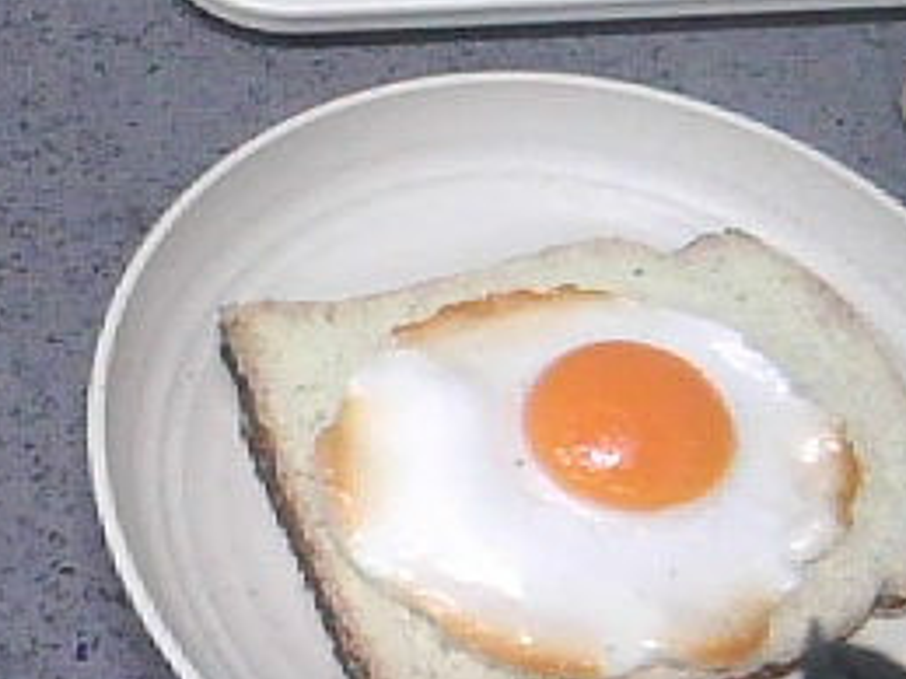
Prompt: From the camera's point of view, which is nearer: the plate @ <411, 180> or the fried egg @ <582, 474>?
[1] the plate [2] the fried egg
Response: [2] the fried egg

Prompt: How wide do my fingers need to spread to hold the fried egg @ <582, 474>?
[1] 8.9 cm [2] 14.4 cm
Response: [1] 8.9 cm

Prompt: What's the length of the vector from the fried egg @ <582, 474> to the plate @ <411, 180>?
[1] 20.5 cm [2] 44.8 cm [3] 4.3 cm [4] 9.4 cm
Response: [4] 9.4 cm

